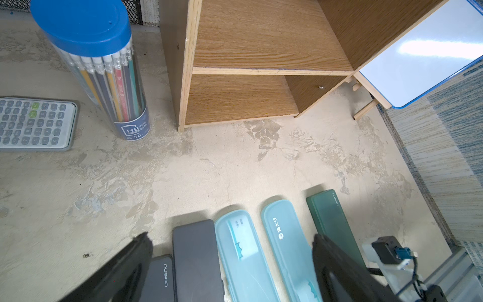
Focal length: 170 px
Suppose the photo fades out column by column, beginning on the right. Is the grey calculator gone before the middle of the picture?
no
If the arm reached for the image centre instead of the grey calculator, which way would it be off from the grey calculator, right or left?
right
